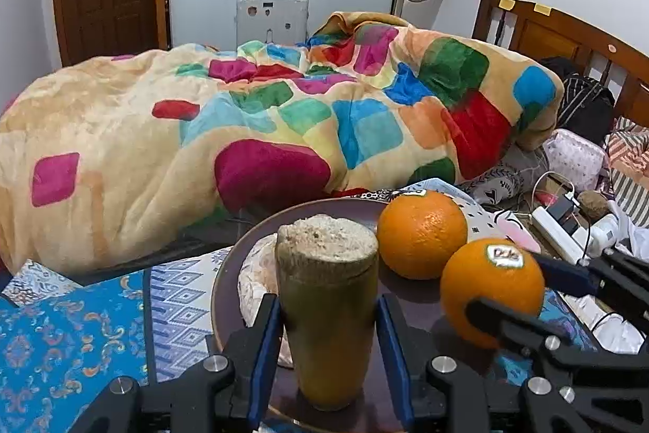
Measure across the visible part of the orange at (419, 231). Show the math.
Actual size ≈ 6.6 cm
Endpoints: (390, 268), (447, 196)
Apparent size = √((447 − 390)² + (268 − 196)²) = 92 px
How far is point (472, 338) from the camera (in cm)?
15.7
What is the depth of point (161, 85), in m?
0.57
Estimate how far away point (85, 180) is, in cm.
34.8
